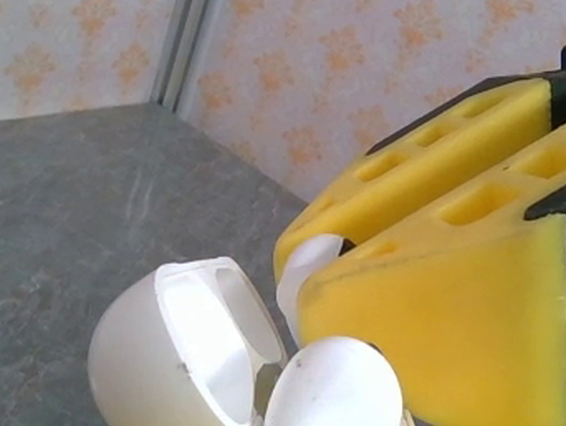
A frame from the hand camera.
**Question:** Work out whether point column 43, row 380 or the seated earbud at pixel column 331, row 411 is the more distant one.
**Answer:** The more distant is point column 43, row 380.

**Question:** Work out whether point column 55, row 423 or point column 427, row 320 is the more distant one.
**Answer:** The more distant is point column 55, row 423.

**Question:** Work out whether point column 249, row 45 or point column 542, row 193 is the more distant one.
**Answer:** The more distant is point column 249, row 45.

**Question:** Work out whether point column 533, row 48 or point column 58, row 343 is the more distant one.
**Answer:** The more distant is point column 533, row 48.

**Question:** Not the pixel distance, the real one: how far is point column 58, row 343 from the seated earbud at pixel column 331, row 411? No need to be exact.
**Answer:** They're about 40 cm apart.

